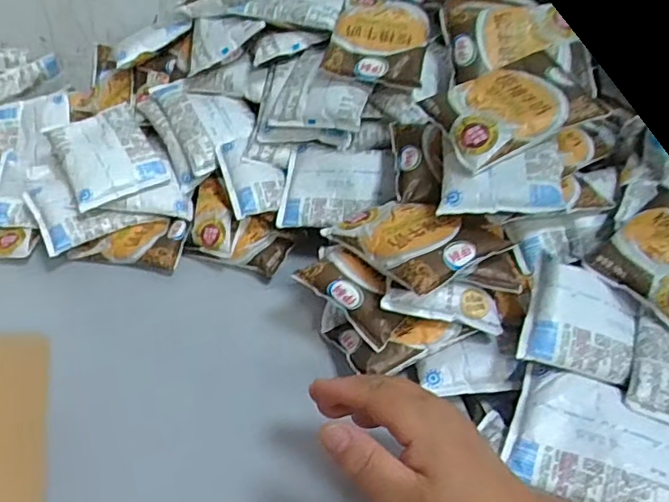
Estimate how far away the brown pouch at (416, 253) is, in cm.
47.6
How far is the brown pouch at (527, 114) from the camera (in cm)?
49.2
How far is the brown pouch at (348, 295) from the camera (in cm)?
47.8
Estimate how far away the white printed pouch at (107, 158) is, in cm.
63.4
